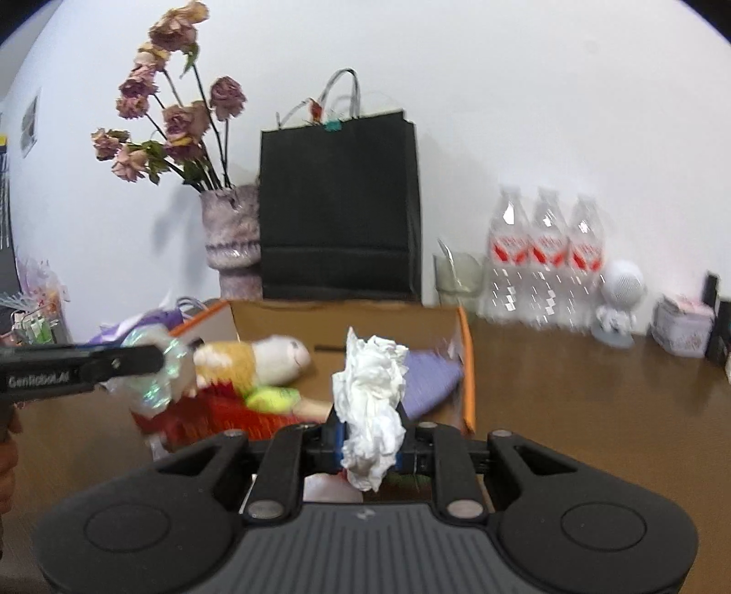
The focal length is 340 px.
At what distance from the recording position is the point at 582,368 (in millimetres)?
384

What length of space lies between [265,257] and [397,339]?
269 millimetres

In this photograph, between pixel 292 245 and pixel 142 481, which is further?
pixel 292 245

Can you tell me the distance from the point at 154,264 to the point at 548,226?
95.6 cm

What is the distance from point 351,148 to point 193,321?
0.322 metres

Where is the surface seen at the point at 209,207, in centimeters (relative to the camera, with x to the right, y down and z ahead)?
(-27.9, -21.6, 52.7)

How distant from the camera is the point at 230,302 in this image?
0.466 meters

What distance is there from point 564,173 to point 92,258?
1.428m

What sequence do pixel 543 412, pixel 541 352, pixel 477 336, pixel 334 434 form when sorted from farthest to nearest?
pixel 477 336 > pixel 541 352 > pixel 543 412 > pixel 334 434

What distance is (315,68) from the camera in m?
0.487

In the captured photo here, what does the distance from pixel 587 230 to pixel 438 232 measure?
0.813ft

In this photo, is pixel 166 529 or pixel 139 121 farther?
pixel 139 121

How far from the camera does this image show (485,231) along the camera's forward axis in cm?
52.0

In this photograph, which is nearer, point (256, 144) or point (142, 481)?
point (142, 481)

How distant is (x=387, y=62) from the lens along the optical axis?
44.8 centimetres

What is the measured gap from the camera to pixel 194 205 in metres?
0.697

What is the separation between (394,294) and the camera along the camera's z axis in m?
0.489

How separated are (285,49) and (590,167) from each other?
59.6 cm

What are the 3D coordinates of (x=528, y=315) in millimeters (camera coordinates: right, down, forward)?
(266, -23, 517)

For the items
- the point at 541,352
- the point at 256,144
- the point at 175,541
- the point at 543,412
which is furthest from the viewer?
the point at 256,144

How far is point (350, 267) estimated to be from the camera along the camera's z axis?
499 millimetres

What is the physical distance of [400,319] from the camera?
1.364ft

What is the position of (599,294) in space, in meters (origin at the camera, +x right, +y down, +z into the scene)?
(0.369, -0.056, 0.449)
